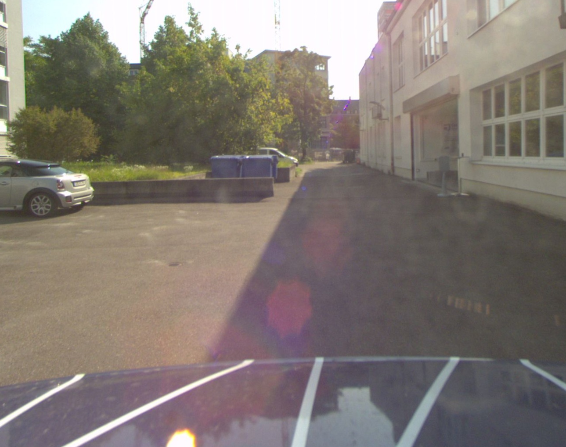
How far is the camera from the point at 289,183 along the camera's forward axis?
19.2 meters

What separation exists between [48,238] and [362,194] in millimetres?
9511

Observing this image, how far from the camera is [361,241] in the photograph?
6.99 metres

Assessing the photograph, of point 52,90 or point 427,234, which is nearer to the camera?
point 427,234

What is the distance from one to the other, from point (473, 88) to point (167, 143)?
14.5 metres

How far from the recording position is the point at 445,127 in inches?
698

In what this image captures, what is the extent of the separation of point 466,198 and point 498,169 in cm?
199

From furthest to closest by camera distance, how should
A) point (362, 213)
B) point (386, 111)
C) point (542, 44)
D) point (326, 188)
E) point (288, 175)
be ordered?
point (386, 111)
point (288, 175)
point (326, 188)
point (362, 213)
point (542, 44)

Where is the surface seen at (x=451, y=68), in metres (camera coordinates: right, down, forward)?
(5.58, -5.06, 12.05)

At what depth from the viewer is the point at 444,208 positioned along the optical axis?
9.95m

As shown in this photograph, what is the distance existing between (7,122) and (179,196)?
1789 centimetres

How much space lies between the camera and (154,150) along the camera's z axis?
2046 cm

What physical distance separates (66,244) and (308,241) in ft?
14.8

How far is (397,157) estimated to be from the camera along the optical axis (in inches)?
870

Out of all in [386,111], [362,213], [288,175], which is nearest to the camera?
[362,213]

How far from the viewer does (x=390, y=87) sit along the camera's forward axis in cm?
2192

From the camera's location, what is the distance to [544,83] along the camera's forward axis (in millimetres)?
7579

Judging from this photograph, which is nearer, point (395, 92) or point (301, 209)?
point (301, 209)

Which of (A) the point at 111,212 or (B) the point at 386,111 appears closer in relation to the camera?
(A) the point at 111,212

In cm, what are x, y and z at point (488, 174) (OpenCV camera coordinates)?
(546, -128, 998)

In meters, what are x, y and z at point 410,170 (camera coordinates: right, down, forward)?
(6.30, -2.59, 18.83)

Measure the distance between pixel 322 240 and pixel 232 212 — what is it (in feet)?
13.5

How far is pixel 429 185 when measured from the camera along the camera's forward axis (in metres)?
16.1
